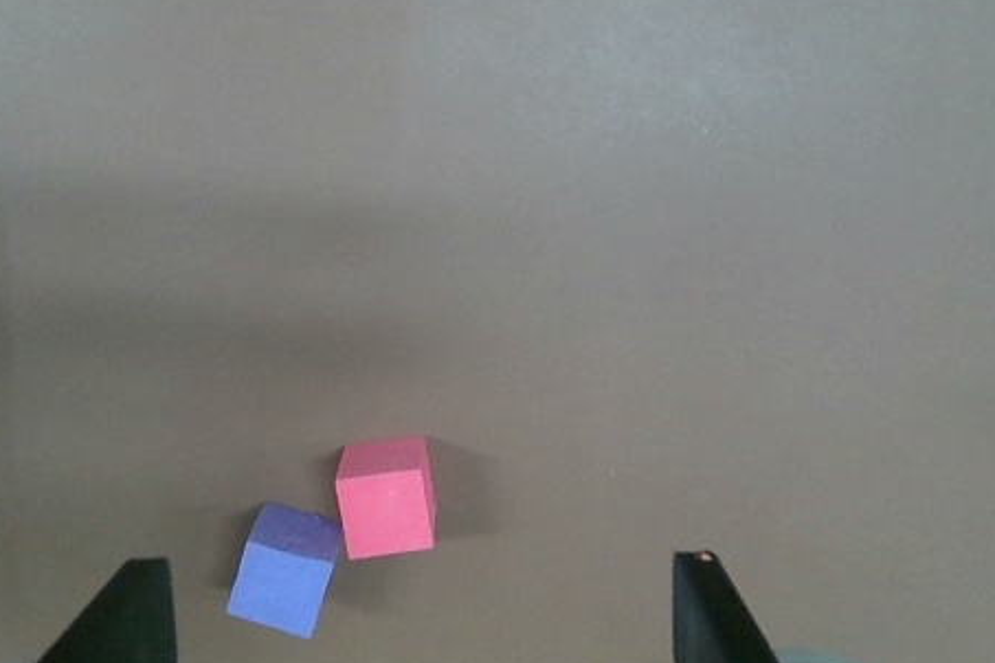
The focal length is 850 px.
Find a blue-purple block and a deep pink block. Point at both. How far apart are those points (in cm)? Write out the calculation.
Blue-purple block: at (293, 547), depth ≈ 58.8 cm
Deep pink block: at (385, 495), depth ≈ 57.0 cm
Offset in the image plane ≈ 7.8 cm
Depth offset = 58.8 − 57.0 = 1.8 cm
Distance = √(offset in the image plane² + depth offset²) = √(7.8² + 1.8²) = 8.0 cm
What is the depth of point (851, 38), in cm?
57.6
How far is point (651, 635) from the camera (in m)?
0.652
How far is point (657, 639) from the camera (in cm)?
65.2
